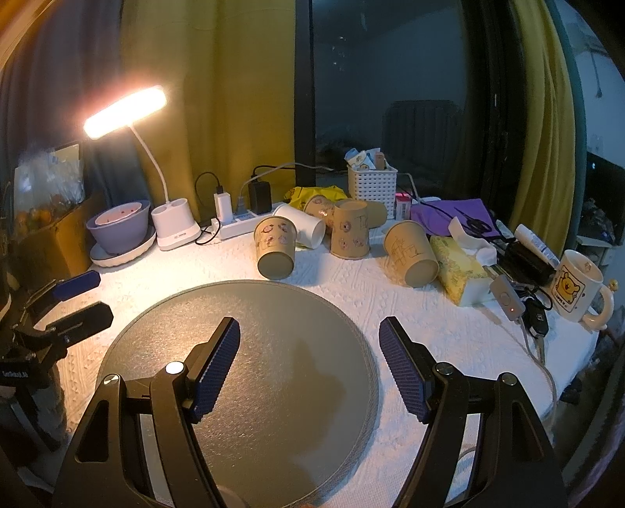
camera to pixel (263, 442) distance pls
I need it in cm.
I'd estimate 15.1 centimeters.
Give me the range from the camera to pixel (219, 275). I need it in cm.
Looks like 36.6 centimeters.
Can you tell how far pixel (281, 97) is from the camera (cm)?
Around 42.1 centimeters.
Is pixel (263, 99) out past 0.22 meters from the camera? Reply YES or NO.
YES.
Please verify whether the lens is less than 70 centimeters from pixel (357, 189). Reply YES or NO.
YES.
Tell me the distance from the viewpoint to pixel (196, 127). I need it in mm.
Maybe 424 millimeters.
